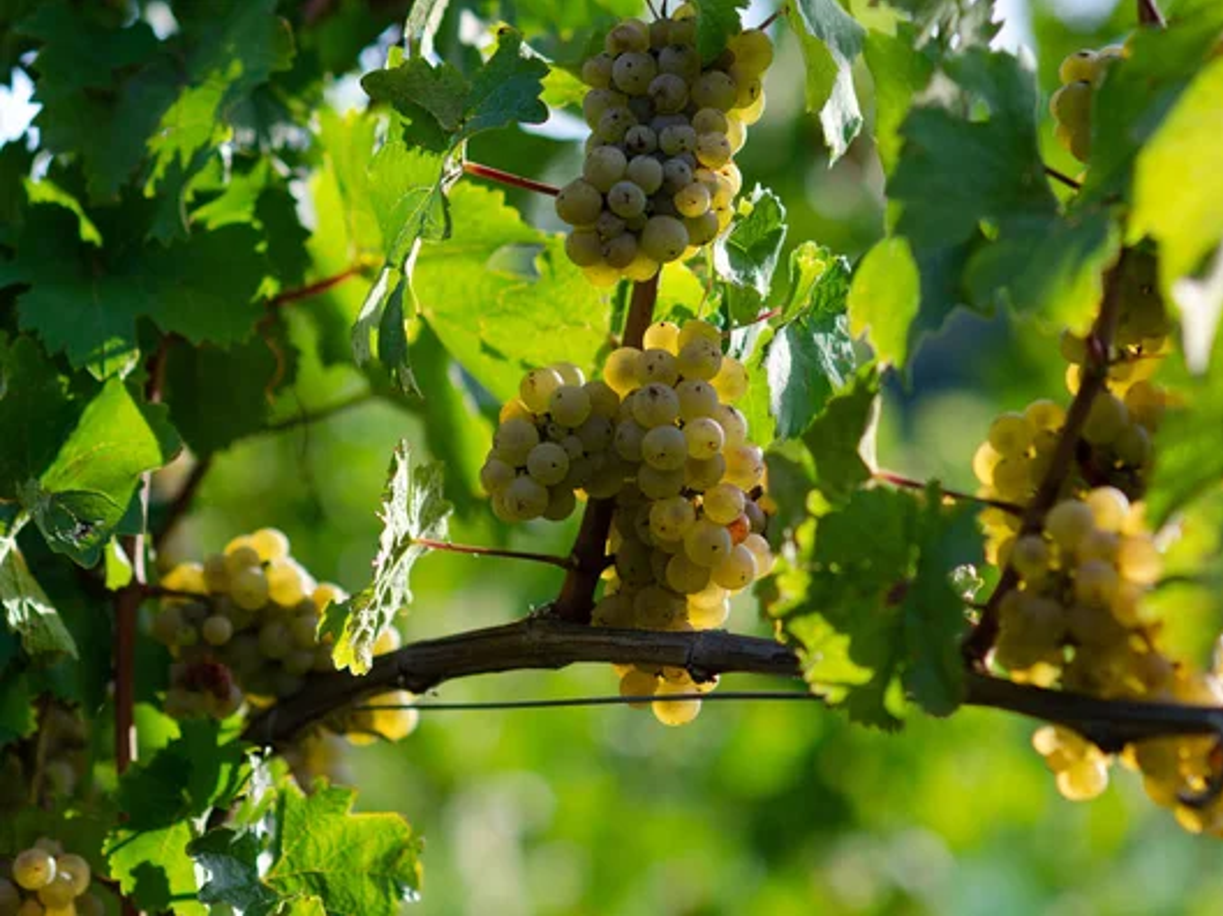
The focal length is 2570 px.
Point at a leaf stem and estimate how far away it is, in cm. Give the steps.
Location: (1062, 454)
Endpoints: (974, 662), (1127, 255)
Apparent span = √((1127 - 974)² + (662 - 255)²) = 435 px
Actual span ≈ 14.6 cm
Distance from the camera = focal length × actual span / apparent span = 2570 × 14.6 / 435 = 86.3 cm
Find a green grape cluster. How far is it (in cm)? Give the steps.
Location: (1108, 588)
Endpoints: (1066, 334), (1182, 824)
Apparent span = √((1182 - 1066)² + (824 - 334)²) = 504 px
Actual span ≈ 16.5 cm
Distance from the camera = focal length × actual span / apparent span = 2570 × 16.5 / 504 = 84.1 cm
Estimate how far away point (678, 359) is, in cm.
97.8
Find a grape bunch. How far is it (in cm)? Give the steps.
Location: (648, 482)
Endpoints: (611, 357), (694, 713)
Apparent span = √((694 - 611)² + (713 - 357)²) = 366 px
Actual span ≈ 13.9 cm
Distance from the camera = focal length × actual span / apparent span = 2570 × 13.9 / 366 = 97.6 cm
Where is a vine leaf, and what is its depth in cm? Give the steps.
Location: (431, 174)
Endpoints: (357, 359), (505, 31)
Apparent span = √((505 - 357)² + (359 - 31)²) = 360 px
Actual span ≈ 14.5 cm
Distance from the camera = focal length × actual span / apparent span = 2570 × 14.5 / 360 = 103.5 cm
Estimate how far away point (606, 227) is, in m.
0.982
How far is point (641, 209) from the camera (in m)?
0.972
